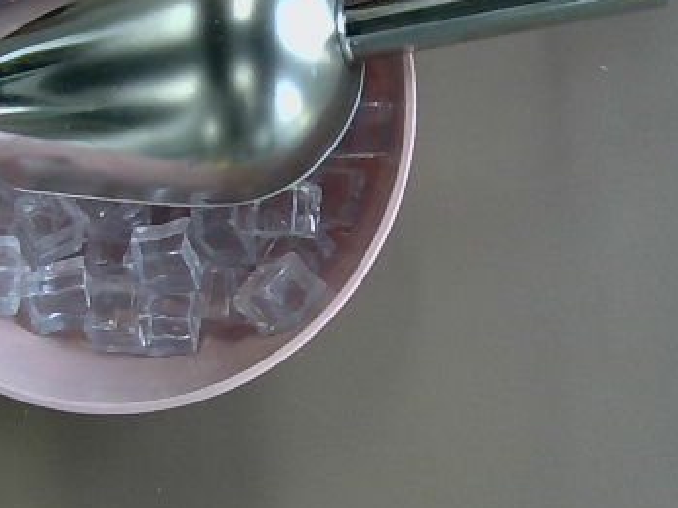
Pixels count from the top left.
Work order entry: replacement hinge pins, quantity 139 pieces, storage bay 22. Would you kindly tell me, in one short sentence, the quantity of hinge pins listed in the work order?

The work order lists 139 pieces.

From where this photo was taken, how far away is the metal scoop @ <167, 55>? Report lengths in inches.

11

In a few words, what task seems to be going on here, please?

Scooping clear, ice-like cubes

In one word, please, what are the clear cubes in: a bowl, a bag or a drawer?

Bowl

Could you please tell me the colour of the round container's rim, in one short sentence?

The rim is pale pink.

